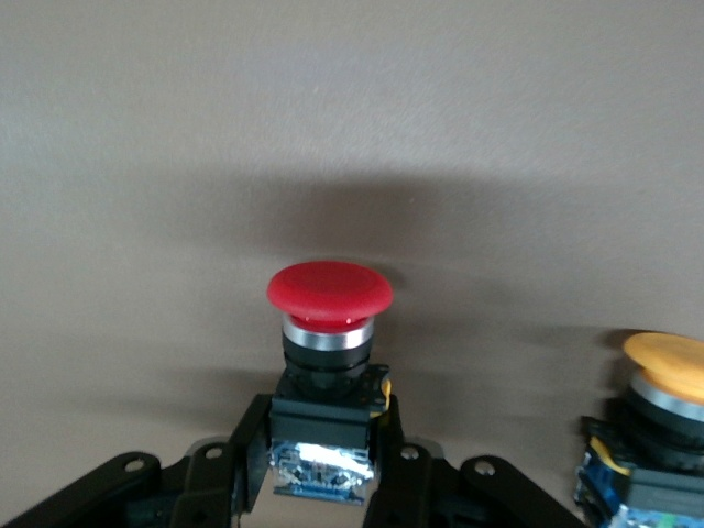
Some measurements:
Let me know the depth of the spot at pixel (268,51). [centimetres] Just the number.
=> 15.4
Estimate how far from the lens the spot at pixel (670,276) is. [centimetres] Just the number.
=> 16.0
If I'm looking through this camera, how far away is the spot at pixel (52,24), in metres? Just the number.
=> 0.158
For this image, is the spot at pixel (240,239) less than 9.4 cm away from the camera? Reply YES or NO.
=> NO.
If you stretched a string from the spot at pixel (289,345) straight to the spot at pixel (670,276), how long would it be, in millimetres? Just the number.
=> 144
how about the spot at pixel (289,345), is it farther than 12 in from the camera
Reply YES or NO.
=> NO.
